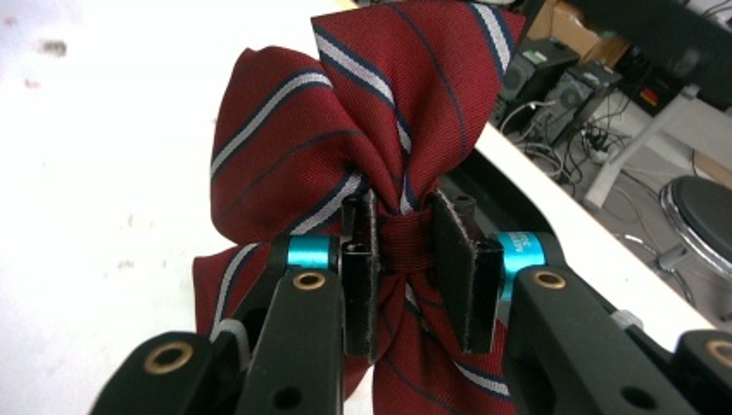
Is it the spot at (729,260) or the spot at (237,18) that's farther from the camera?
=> I'd go with the spot at (729,260).
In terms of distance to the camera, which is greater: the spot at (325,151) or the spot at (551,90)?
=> The spot at (551,90) lies farther out.
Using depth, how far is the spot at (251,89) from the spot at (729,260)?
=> I'd say 112.1 cm.
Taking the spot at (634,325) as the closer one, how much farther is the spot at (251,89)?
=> 6.2 cm.
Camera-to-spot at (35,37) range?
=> 33.1 cm from the camera.
